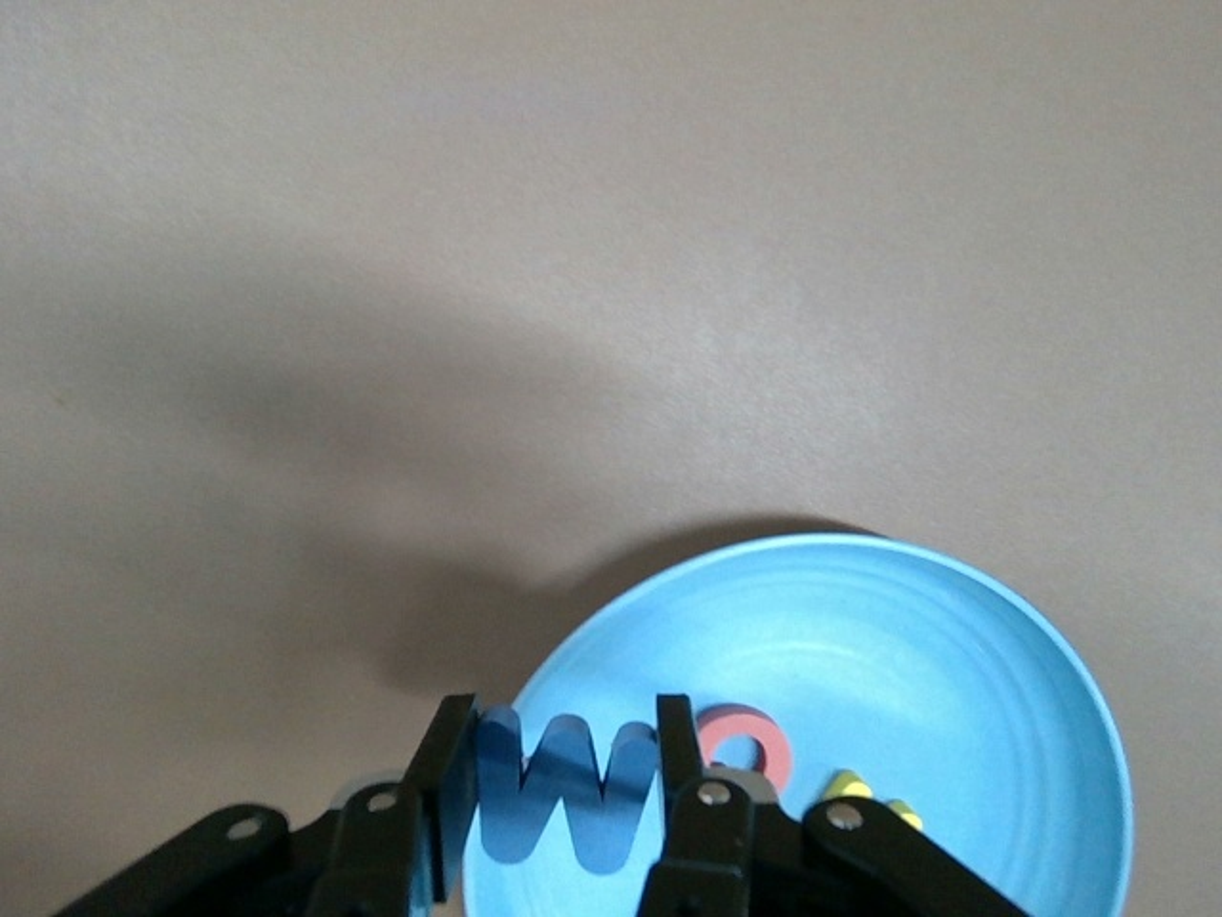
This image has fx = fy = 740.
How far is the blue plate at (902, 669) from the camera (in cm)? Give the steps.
Real size ≈ 16.1 cm
Edge pixels: (601, 610), (1127, 779)
Size in the image = √((1127 − 601)² + (779 − 610)²) = 552 px
Depth = focal length × real size ÷ size in the image = 740 × 16.1 ÷ 552 = 21.6 cm
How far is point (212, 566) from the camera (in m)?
0.213
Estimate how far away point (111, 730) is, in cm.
21.6
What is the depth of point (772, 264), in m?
0.215
